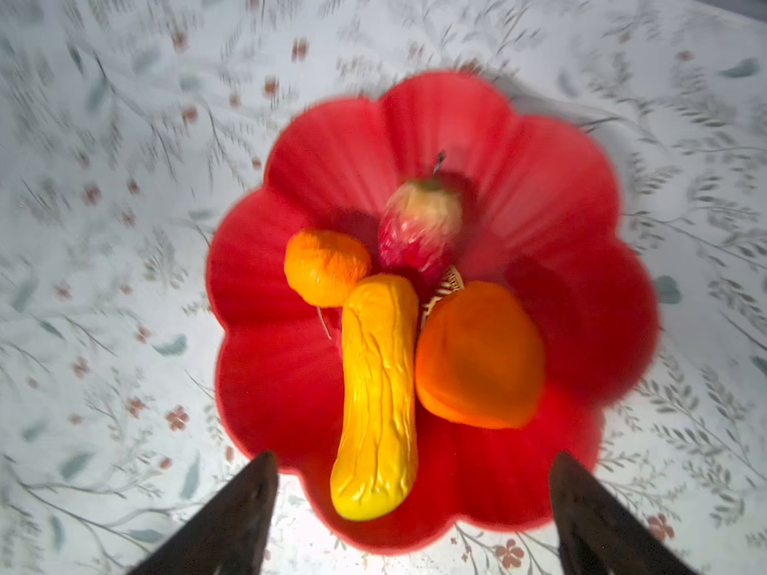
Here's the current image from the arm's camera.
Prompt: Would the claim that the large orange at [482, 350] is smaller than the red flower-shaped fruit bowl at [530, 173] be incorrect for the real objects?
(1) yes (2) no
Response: 2

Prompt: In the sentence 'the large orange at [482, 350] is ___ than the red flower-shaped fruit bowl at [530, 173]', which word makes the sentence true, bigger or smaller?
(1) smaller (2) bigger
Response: 1

